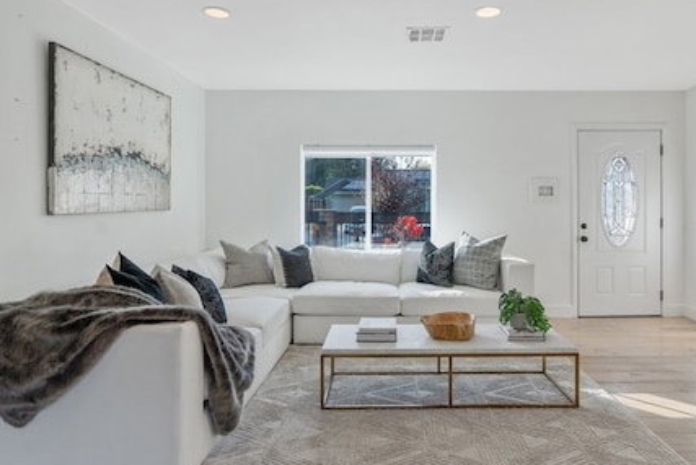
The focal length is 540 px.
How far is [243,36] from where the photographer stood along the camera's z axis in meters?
3.80

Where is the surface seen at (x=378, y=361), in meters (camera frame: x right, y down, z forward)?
(0.23, 0.92, 3.98)

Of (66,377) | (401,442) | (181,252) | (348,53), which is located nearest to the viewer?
(66,377)

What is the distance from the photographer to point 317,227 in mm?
5775

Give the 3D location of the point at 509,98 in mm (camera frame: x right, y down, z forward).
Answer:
(1687, -1396, 5471)

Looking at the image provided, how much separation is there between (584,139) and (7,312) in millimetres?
5101

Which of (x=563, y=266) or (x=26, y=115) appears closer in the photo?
(x=26, y=115)

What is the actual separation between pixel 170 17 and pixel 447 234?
331 centimetres

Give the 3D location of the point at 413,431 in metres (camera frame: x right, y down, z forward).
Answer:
(0.34, 1.01, 2.82)

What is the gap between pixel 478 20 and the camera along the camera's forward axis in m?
3.35

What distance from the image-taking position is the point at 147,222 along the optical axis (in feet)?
14.4

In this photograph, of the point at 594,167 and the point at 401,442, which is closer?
the point at 401,442

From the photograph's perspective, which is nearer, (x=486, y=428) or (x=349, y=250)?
(x=486, y=428)

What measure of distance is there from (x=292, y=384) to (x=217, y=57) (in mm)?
2610

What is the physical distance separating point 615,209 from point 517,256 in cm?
117

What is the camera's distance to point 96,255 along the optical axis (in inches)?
144

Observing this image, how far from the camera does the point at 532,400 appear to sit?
10.4 ft

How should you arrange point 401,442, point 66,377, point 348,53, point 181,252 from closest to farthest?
point 66,377
point 401,442
point 348,53
point 181,252

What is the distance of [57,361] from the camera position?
224 centimetres

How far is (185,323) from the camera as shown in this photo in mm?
2332

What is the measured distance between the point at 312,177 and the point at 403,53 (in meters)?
2.00

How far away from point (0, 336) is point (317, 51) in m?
2.82

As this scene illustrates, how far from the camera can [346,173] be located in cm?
574
